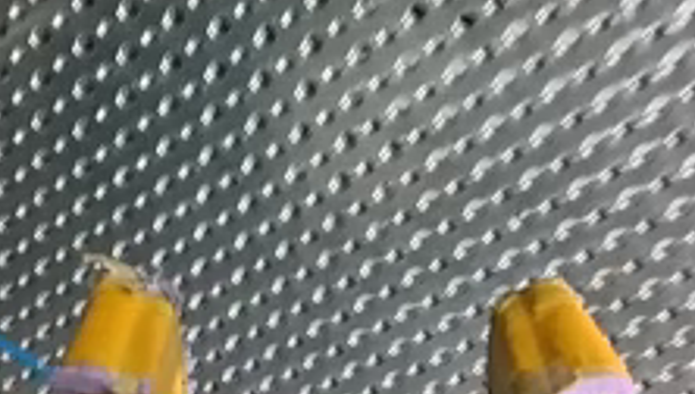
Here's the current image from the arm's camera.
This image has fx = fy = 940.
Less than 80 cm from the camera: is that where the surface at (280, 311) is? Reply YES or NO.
YES
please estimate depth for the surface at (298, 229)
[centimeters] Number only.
42.9
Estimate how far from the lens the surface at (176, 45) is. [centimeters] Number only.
39.7
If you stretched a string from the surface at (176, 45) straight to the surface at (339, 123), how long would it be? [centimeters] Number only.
7.7
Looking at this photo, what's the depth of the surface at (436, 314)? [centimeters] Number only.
43.8
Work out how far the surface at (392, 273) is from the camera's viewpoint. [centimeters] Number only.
43.1
